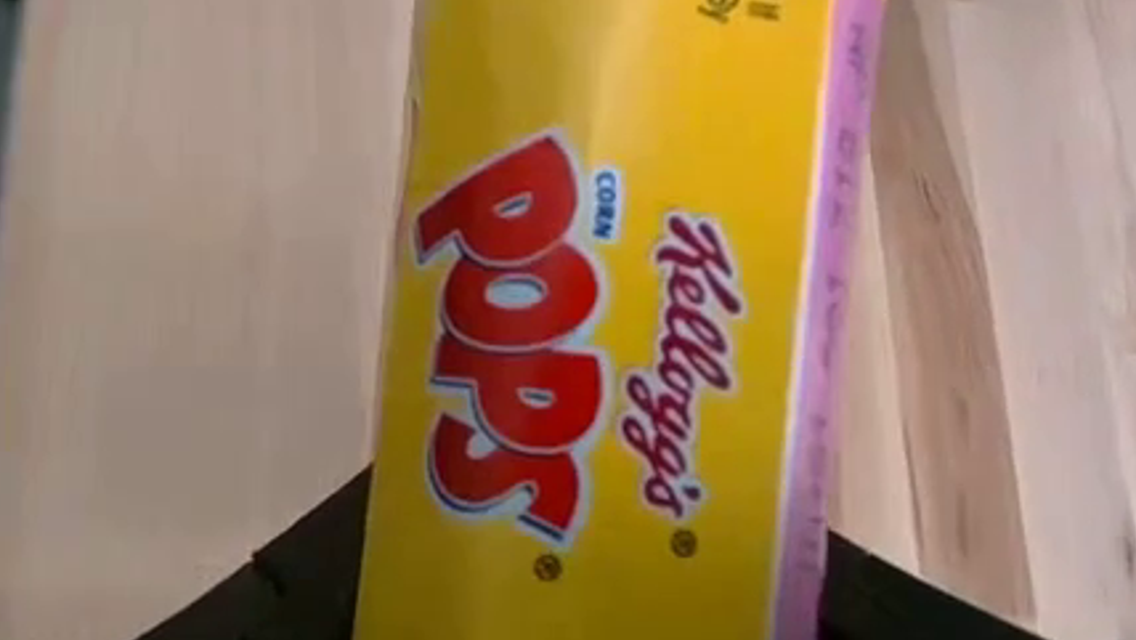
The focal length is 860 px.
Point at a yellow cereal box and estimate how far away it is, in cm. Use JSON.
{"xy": [619, 362], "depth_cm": 6.4}
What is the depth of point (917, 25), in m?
0.405
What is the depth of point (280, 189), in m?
0.232
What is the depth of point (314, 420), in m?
0.217
